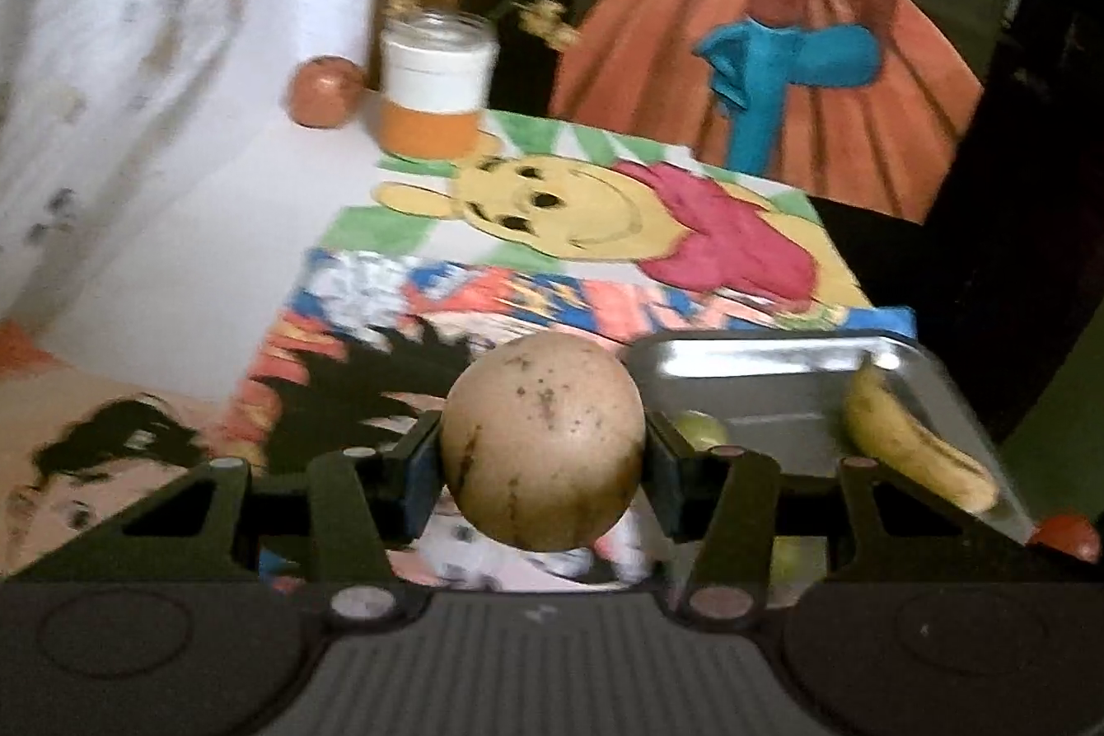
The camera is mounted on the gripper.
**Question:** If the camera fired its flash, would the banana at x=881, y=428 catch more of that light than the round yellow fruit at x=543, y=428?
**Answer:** No

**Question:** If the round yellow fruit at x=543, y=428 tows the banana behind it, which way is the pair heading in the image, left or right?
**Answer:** Left

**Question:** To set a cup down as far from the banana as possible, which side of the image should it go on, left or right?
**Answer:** Left

